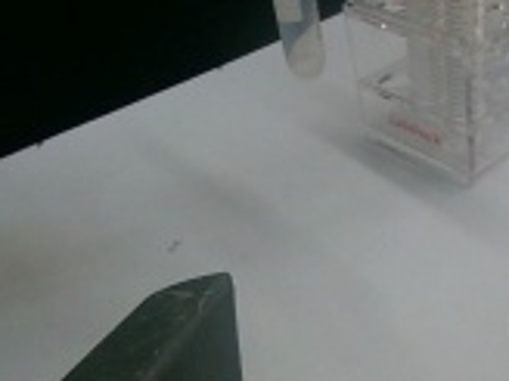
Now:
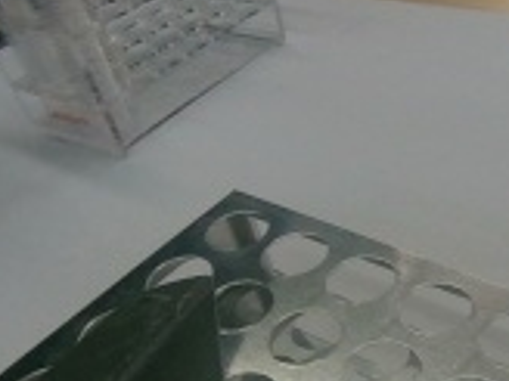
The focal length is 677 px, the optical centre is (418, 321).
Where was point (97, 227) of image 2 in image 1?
[454, 276]
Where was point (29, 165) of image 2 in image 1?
[363, 176]
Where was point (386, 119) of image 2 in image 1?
out of view
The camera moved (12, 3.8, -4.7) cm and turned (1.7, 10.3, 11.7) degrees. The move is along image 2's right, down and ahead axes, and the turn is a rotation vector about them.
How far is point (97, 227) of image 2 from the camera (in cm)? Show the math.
Match in image 1: (454, 276)
Lens distortion: small
Corrected for the turn = (454, 276) rotated by (-1.7, -10.3, -11.7) degrees = (325, 302)
Shift in x = 325 − 97 = 228 px
Pixels from centre = 325 − 418 = -93 px
Depth = (focal length × move right − pixels from centre × move ahead) / shift = (677 × 12 − (-93) × (-4.7)) / 228 = (8124 − 437.1) / 228 = 7686.9 / 228 = 33.7 cm
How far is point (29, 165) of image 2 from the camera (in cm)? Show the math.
Match in image 1: (363, 176)
Lens distortion: small
Corrected for the turn = (363, 176) rotated by (-1.7, -10.3, -11.7) degrees = (211, 219)
Shift in x = 211 − 29 = 182 px
Pixels from centre = 211 − 418 = -207 px
Depth = (focal length × move right − pixels from centre × move ahead) / shift = (677 × 12 − (-207) × (-4.7)) / 182 = (8124 − 972.9) / 182 = 7151.1 / 182 = 39.3 cm
